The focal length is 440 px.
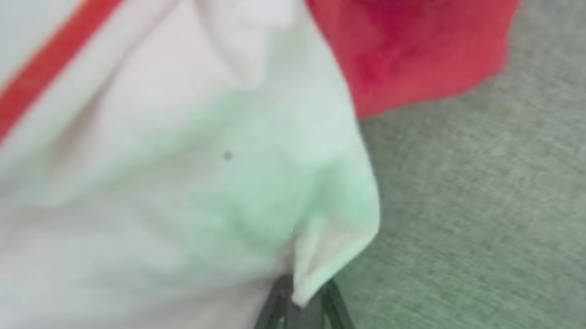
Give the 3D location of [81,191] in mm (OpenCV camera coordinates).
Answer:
(-38, 5, 79)

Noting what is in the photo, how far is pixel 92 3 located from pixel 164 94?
17mm

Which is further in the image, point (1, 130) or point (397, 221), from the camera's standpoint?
point (397, 221)

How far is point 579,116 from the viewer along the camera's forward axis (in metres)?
0.129

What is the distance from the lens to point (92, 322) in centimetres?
8.7

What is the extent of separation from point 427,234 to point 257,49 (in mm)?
72

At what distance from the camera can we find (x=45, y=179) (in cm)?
7.6

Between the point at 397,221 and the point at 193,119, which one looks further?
the point at 397,221

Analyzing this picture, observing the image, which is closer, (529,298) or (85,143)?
(85,143)

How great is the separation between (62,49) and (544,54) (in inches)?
4.98

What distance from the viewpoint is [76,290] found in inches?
3.34

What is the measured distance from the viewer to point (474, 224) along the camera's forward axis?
120 millimetres

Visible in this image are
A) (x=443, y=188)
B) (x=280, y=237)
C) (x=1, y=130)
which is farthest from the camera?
(x=443, y=188)

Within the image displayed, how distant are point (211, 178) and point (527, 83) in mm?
99

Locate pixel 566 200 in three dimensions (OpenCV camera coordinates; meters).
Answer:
(0.078, 0.010, 0.124)

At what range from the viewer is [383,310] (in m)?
0.114

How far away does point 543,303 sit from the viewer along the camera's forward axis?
0.119m

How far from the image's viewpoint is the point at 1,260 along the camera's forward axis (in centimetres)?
8.3

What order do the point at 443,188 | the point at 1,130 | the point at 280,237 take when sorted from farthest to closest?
1. the point at 443,188
2. the point at 280,237
3. the point at 1,130

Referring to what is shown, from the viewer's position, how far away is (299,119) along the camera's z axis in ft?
0.267

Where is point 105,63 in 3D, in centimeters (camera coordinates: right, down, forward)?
(-3.0, -1.6, 7.3)

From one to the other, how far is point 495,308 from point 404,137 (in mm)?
53

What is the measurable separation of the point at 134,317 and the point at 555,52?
13.5 cm
